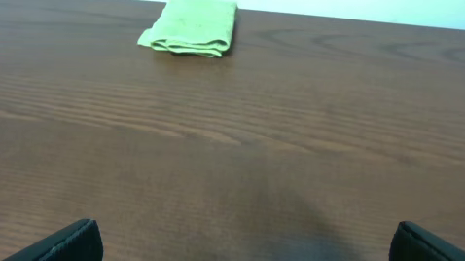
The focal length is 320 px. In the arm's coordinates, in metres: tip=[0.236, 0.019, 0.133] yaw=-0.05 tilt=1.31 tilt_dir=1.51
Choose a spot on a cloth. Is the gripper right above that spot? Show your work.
Cloth: pixel (195, 25)
Going straight down, the gripper lands: below the image
Gap right in the image: about -0.068 m
Gap up in the image: about 0.392 m
Image right, in the arm's axes = (cos(yaw), sin(yaw)) = (cos(-0.05), sin(-0.05)) = (0.999, -0.050)
Image up, in the arm's axes = (-sin(yaw), cos(yaw)) = (0.050, 0.999)
Move = gap right * image right + gap up * image up = -0.068 * (0.999, -0.050) + 0.392 * (0.050, 0.999) = (-0.048, 0.395) m
Target = tip + move = (0.236, 0.019) + (-0.048, 0.395) = (0.188, 0.414) m
Length of the move = sqrt((-0.048)^2 + 0.395^2) = 0.398 m
Lined up (within 0.02 m)? 0.398 >= 0.02, so no
